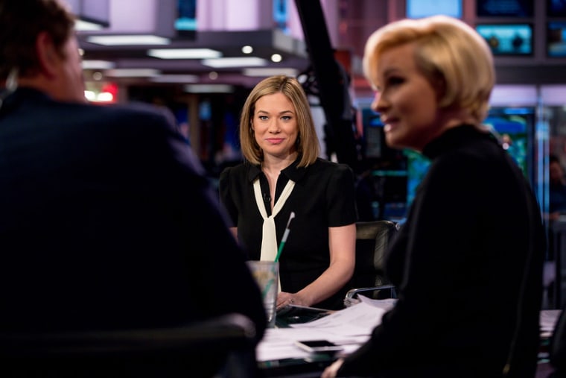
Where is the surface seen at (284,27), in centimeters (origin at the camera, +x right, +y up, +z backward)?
(2, 242, -1194)

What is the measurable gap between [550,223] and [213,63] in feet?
24.3

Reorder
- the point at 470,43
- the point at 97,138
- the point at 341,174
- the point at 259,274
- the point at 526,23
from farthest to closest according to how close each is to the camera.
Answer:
the point at 526,23 > the point at 341,174 > the point at 259,274 > the point at 470,43 > the point at 97,138

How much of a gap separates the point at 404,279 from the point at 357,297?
1340 mm

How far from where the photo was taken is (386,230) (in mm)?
3043

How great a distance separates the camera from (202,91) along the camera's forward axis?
1830cm

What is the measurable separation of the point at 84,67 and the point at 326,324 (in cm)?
1398

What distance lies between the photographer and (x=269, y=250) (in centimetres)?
271

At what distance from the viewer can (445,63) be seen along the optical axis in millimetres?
1392

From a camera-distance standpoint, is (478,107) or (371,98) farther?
(371,98)

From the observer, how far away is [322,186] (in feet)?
9.41

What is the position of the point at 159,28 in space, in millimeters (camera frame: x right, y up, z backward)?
(-1532, 1979, -9867)

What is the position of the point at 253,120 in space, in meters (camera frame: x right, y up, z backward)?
(-0.11, 0.26, -2.99)

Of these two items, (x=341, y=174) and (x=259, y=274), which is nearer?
(x=259, y=274)

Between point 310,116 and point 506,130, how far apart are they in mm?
10477

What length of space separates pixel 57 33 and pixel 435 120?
0.67 meters

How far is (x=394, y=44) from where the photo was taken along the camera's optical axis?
145 centimetres

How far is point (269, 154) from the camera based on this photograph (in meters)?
2.92

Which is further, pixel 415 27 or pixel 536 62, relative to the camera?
pixel 536 62

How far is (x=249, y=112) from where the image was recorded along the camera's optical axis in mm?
2998

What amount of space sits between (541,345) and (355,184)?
141 inches

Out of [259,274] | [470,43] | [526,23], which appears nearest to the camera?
[470,43]

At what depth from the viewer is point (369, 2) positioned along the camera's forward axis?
1411 centimetres
